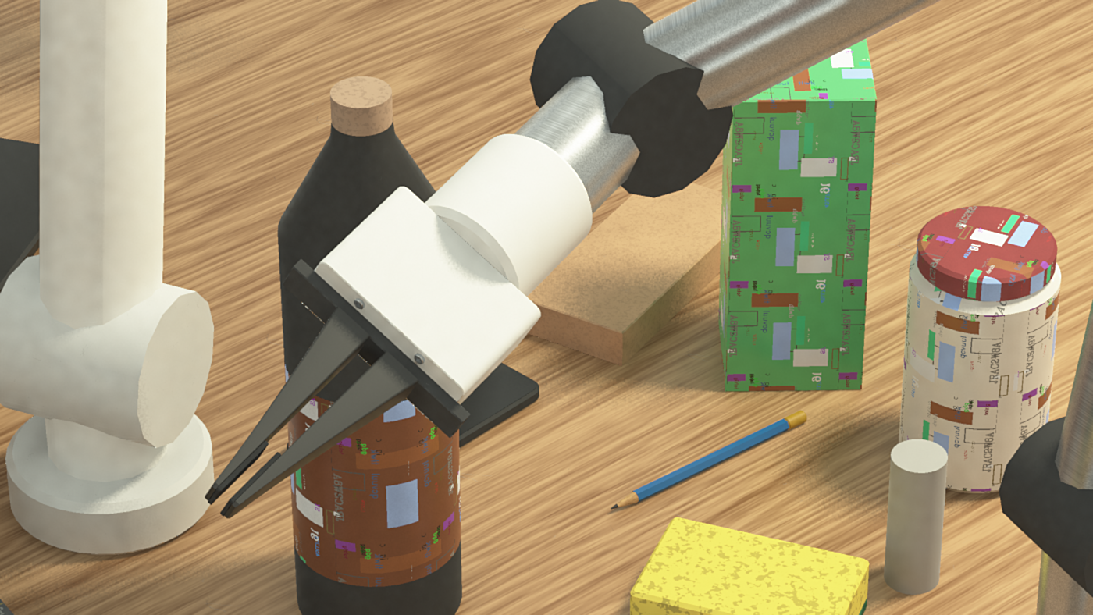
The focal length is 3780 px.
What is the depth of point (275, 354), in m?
2.195
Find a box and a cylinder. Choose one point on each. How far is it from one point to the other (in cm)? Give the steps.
Box: pixel (799, 229), depth ~ 210.0 cm
Cylinder: pixel (915, 516), depth ~ 197.9 cm
Difference in the image plane ~ 16.1 cm
Depth difference = 210.0 - 197.9 = 12.1 cm
Total distance = sqrt(difference in the image plane**2 + depth difference**2) = sqrt(16.1**2 + 12.1**2) = 20.1 cm
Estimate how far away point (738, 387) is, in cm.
216.0
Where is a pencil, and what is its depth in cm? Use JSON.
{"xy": [713, 459], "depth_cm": 209.9}
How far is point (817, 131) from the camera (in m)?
2.064
